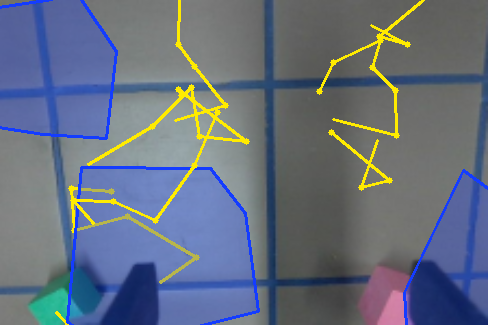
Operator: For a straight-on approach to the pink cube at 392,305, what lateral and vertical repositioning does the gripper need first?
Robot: 0.134 m right, 0.166 m down
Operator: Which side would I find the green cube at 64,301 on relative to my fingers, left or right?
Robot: left
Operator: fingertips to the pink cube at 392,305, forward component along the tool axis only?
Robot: 0.270 m
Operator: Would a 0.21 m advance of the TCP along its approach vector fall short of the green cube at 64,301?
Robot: yes
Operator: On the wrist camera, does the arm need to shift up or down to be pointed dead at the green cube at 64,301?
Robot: down
